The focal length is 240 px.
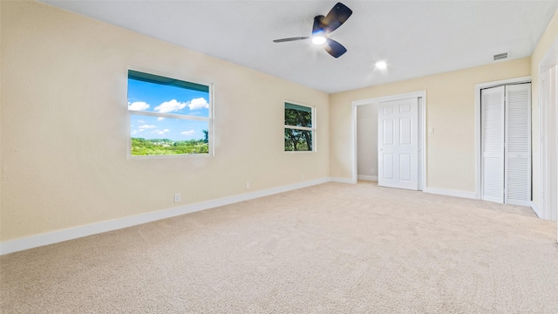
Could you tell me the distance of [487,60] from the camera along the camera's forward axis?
410cm

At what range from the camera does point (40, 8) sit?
245 cm

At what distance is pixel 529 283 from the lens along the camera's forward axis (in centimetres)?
171

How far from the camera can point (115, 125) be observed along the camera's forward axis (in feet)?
9.60

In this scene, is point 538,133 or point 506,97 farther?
point 506,97

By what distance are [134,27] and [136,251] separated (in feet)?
8.75

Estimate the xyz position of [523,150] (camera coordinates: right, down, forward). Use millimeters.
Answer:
(4052, -108, 3898)

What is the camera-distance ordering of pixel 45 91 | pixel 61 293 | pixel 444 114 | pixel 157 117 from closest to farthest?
1. pixel 61 293
2. pixel 45 91
3. pixel 157 117
4. pixel 444 114

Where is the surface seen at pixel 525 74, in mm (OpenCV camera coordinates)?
(4130, -1382, 3945)

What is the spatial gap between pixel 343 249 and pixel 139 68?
336 centimetres

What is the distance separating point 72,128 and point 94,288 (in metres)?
1.86

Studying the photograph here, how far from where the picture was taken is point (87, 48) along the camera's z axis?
8.94 feet

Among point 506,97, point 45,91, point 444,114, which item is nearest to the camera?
point 45,91

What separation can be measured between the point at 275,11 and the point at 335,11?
68 cm

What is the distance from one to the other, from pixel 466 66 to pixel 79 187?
6.36 metres

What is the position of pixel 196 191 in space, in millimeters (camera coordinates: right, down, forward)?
(-1306, 546, 3730)

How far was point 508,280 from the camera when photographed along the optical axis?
68.7 inches

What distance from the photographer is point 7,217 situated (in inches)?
90.0

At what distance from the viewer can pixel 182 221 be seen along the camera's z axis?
10.4ft

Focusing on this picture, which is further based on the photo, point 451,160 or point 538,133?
point 451,160

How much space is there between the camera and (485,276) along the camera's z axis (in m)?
1.79

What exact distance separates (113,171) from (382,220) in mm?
3518

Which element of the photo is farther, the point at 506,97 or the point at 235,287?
the point at 506,97
